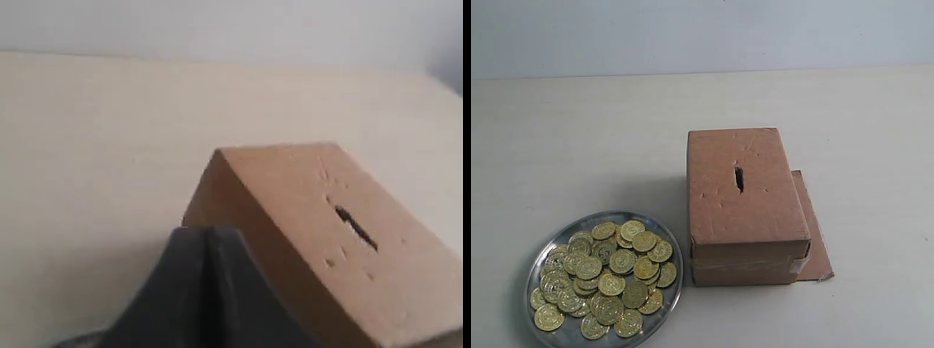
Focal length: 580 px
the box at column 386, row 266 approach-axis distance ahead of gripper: 22.6 centimeters
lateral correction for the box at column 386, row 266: Right by 11.7 centimeters
